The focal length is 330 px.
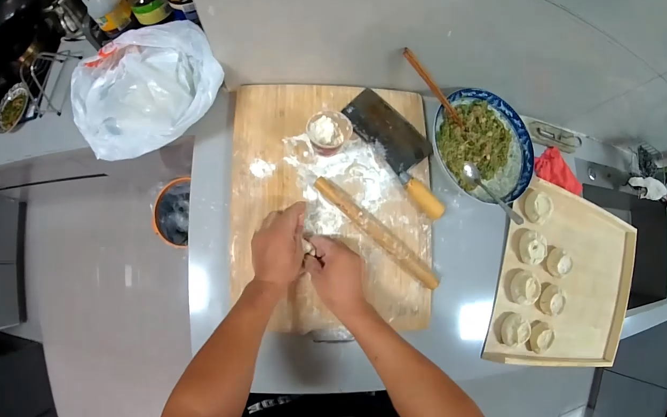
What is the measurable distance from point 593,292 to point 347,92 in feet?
2.610

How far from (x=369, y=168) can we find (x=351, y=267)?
7.68 inches

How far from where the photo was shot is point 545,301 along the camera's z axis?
1.967 feet

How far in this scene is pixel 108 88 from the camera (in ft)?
1.571

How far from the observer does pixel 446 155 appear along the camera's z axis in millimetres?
609

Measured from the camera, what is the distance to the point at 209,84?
0.497m

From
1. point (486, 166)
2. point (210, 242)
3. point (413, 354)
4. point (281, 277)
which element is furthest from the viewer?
point (486, 166)

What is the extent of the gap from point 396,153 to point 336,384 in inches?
17.56

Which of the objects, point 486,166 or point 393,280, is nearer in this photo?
point 393,280

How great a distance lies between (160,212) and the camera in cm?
106.3

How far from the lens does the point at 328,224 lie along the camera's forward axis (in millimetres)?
567

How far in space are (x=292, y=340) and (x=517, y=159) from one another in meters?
0.578

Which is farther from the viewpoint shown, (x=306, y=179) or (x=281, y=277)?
(x=306, y=179)

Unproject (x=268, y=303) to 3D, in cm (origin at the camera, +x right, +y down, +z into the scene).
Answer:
(-9.5, 13.8, 45.7)

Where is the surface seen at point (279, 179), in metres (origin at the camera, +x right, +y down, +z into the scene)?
(-0.095, -0.052, 0.569)

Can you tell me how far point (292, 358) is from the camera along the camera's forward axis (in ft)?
1.771

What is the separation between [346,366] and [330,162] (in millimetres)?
372

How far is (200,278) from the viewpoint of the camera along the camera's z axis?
0.545 m

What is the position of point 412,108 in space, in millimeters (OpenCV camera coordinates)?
(155, -199, 617)

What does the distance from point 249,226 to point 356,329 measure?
0.813 ft

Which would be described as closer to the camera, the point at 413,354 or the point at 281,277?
the point at 413,354

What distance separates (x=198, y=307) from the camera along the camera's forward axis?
1.761 ft

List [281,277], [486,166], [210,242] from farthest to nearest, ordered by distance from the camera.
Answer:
[486,166], [210,242], [281,277]
